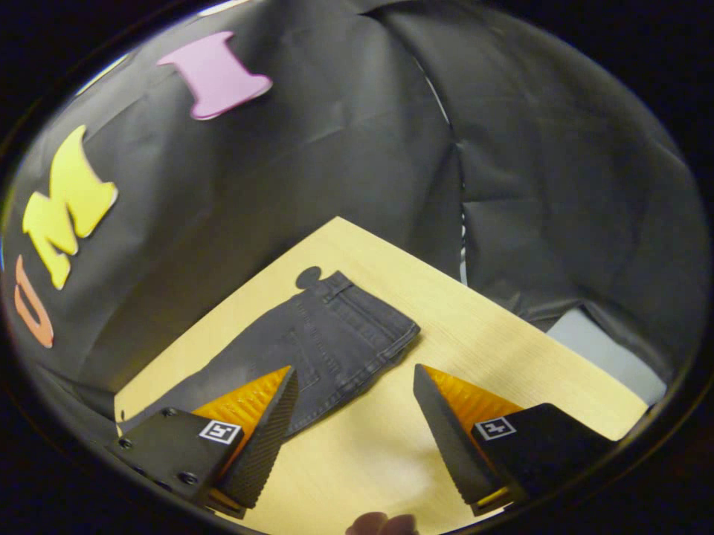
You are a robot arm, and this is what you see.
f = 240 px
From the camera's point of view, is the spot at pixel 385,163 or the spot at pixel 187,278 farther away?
The spot at pixel 385,163
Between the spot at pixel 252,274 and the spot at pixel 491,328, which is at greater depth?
The spot at pixel 252,274
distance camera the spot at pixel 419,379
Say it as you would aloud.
Thirteen centimetres
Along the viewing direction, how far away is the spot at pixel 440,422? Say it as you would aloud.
Eight centimetres
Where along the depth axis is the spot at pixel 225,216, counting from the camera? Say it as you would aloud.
Forty-two centimetres
